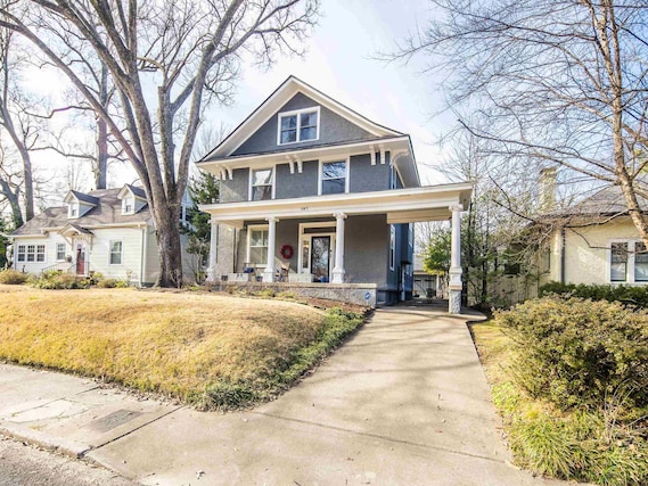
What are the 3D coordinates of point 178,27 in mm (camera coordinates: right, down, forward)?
(-6550, -9659, 16075)

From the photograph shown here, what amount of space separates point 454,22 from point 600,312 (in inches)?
159

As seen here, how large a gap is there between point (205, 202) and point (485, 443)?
62.8 feet

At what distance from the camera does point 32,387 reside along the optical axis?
4849 mm

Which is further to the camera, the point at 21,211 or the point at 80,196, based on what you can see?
the point at 21,211

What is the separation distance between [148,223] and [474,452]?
20.4 meters

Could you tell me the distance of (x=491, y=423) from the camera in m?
3.92

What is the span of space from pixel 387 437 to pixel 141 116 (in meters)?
14.2

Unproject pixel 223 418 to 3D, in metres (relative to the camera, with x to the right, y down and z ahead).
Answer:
(-1.10, 1.93, 3.95)

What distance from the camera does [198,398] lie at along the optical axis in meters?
4.28

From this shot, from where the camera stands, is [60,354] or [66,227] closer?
[60,354]

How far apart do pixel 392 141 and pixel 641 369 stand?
1103 centimetres

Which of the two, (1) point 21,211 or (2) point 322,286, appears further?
(1) point 21,211

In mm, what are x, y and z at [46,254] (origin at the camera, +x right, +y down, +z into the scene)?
(-18197, 744, 23212)

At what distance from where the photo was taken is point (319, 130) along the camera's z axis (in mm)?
15031

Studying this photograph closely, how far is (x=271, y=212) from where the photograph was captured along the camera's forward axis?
13.8 meters

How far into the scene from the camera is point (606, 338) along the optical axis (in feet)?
11.2

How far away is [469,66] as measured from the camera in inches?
211

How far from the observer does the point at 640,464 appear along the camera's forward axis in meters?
3.01

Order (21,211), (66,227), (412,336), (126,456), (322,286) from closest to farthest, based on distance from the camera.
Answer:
(126,456), (412,336), (322,286), (66,227), (21,211)

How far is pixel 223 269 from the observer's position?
16.2 metres

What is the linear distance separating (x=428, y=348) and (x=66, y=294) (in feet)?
31.1

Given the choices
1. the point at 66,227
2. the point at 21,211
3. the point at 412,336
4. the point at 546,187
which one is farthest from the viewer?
the point at 21,211
